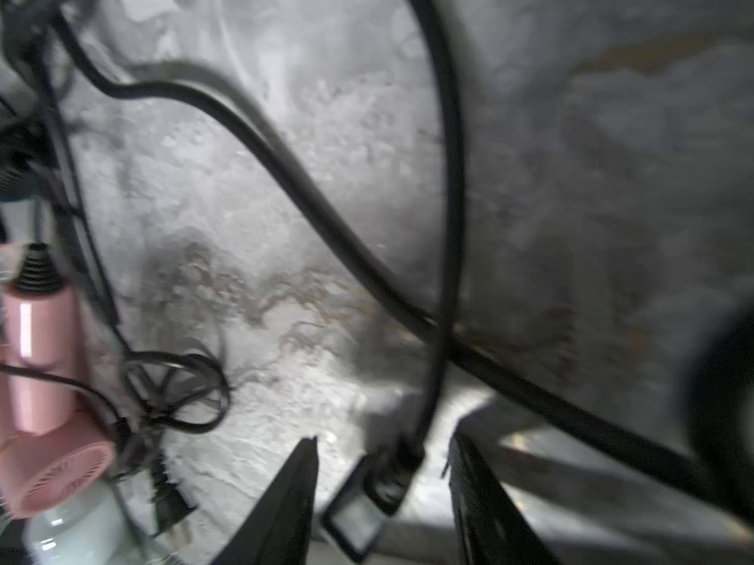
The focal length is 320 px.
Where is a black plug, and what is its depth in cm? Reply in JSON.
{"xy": [364, 504], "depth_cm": 9.6}
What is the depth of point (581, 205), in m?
0.064
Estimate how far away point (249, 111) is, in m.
0.100
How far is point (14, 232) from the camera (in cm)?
25.8
